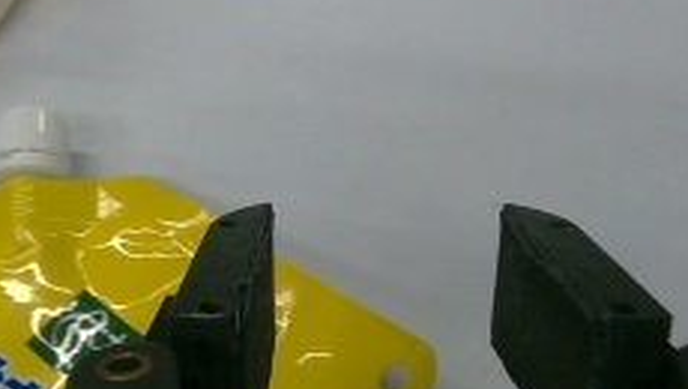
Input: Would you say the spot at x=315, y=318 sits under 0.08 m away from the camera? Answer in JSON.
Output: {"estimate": false}
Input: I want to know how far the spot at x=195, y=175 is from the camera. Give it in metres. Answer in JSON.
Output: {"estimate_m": 0.189}
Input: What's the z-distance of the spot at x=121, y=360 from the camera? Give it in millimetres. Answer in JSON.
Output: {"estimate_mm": 67}
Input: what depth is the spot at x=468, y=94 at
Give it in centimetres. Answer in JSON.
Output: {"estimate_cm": 20.1}
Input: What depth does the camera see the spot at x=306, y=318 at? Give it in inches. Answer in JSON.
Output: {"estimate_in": 6.1}
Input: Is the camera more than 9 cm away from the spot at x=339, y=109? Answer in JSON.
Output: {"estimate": true}
